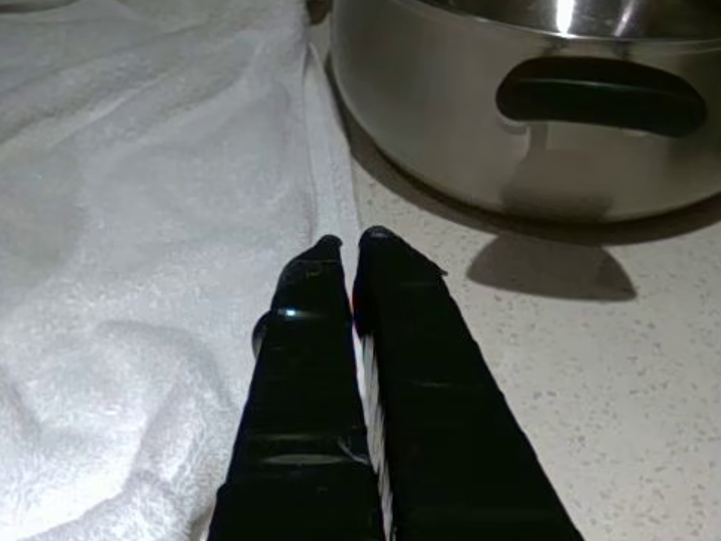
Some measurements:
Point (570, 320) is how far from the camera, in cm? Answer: About 44.3 cm.
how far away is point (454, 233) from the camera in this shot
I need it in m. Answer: About 0.482 m.
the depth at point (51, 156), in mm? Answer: About 495 mm.
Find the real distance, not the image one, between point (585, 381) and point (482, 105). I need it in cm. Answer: About 12.7 cm.
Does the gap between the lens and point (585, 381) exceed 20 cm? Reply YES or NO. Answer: YES.
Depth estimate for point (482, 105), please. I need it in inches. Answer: About 16.9 in.
